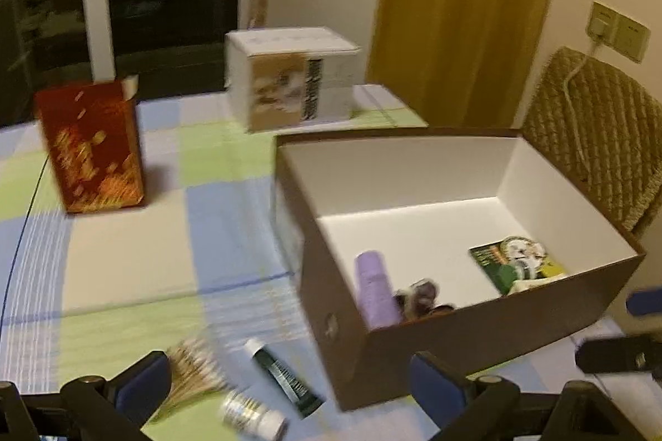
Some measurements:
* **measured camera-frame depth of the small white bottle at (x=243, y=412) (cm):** 29.4
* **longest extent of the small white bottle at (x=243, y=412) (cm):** 5.2
